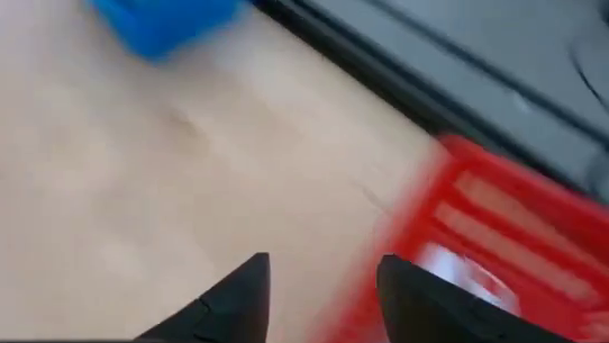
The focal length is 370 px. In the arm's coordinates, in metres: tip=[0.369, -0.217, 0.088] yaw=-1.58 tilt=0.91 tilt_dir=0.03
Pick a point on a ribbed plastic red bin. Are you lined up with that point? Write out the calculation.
Ribbed plastic red bin: at (561, 296)
Where the gripper would land if lowered straight down: (319, 334)
Gap right in the picture ≈ 0.121 m
Gap up in the picture ≈ 0.016 m
Picture right, in the arm's axes = (cos(yaw), sin(yaw)) = (cos(-1.58), sin(-1.58)) = (-0.009, -1.000)
Picture up, in the arm's axes = (-sin(yaw), cos(yaw)) = (1.000, -0.009)
Move = gap right × picture right + gap up × picture up = 0.121 × (-0.009, -1.000) + 0.016 × (1.000, -0.009) = (0.015, -0.121) m
Goal = tip + move = (0.369, -0.217) + (0.015, -0.121) = (0.384, -0.338) m
Length of the move = √(0.015² + (-0.121)²) = 0.122 m
Lined up (within 0.02 m)? 0.122 ≥ 0.02, so no
